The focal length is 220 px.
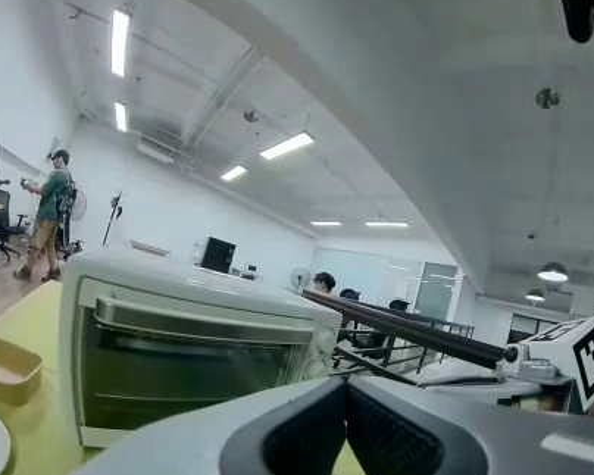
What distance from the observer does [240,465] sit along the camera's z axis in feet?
0.13

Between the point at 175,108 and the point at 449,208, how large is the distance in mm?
5034

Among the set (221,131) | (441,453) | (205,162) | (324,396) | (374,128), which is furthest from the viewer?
(205,162)

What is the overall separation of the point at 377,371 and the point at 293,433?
94.0 centimetres

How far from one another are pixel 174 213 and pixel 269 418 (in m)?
6.22

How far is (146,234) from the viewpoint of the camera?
16.471 ft

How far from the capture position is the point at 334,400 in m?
0.08

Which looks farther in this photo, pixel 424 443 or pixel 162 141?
pixel 162 141

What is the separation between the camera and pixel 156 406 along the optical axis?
0.27 metres

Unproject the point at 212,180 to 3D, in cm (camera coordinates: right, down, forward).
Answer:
(-225.9, -153.7, 593.1)

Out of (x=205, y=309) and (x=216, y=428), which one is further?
(x=205, y=309)

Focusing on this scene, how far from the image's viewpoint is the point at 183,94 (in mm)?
3600

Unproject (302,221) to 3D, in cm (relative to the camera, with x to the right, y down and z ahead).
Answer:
(14.1, -47.5, 652.0)

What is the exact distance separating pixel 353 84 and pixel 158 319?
1.51m

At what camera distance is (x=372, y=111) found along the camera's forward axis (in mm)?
1335

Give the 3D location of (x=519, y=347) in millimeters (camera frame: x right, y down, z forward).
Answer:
(213, 103, 130)

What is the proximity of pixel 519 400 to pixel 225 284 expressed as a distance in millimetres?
396

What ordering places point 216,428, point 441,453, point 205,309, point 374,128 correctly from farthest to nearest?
point 374,128 → point 205,309 → point 216,428 → point 441,453

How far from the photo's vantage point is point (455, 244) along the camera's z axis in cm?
273.7

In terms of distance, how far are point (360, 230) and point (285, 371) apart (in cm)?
601.1

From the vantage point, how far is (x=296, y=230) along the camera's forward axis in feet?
21.49

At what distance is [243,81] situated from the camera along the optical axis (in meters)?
2.98

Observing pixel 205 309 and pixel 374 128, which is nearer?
pixel 205 309
